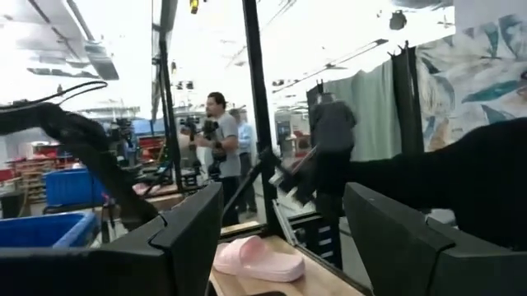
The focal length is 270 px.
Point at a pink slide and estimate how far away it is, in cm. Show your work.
Location: (245, 259)
Endpoints: (257, 278), (263, 240)
Apparent span = sqrt((263 - 257)**2 + (278 - 240)**2) = 38 px
Real span ~ 9.0 cm
Depth = focal length * real span / apparent span = 270 * 9.0 / 38 = 63.9 cm
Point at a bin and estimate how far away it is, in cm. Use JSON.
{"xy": [31, 231], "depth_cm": 44.1}
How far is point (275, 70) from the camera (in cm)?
358.4
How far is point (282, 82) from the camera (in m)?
3.607
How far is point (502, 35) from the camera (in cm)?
154.4
